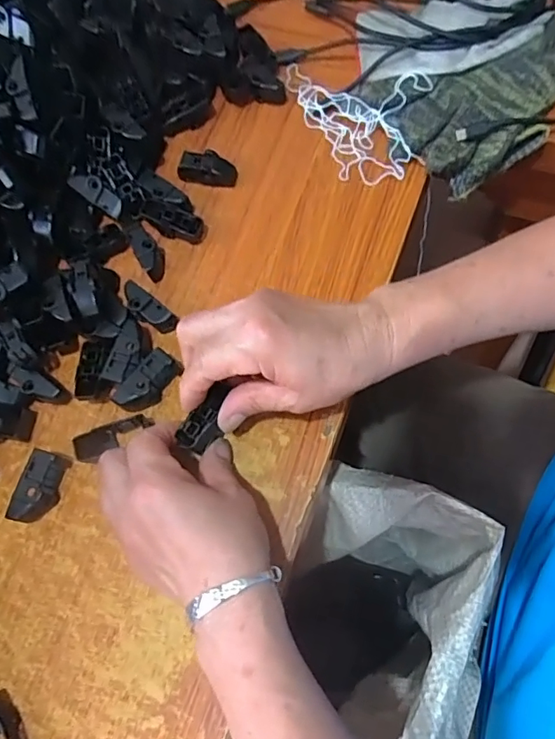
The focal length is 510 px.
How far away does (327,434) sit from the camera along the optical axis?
0.354 metres

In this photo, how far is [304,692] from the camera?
23.7 centimetres

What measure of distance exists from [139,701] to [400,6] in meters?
0.570

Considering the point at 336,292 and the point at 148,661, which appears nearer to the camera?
the point at 148,661

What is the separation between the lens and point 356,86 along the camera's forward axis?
45.8 cm

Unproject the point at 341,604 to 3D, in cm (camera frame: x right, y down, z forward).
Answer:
(9.6, 35.6, 72.0)

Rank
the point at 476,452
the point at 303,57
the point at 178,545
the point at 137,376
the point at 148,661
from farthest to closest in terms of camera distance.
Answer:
the point at 303,57 → the point at 476,452 → the point at 137,376 → the point at 148,661 → the point at 178,545

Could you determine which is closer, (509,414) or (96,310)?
(96,310)

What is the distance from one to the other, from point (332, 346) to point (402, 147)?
21.9cm

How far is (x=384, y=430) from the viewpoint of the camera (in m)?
0.477

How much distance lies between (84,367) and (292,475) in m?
0.167

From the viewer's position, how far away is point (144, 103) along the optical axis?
1.490 feet

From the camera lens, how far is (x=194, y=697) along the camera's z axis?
300mm

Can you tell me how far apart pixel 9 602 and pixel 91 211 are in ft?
0.962

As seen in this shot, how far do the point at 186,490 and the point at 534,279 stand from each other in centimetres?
23.5

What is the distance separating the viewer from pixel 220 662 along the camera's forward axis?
0.250m

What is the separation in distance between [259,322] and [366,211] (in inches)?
7.28

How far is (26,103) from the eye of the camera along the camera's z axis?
420mm

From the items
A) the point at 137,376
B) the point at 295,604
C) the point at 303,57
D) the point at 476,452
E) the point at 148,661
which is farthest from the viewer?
the point at 295,604

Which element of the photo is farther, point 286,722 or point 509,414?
point 509,414

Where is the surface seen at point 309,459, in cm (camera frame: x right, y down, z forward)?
(2.3, 6.4, 34.9)

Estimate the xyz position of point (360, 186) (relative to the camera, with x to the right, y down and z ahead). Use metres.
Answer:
(0.069, -0.142, 0.433)

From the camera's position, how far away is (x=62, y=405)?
39.2 centimetres
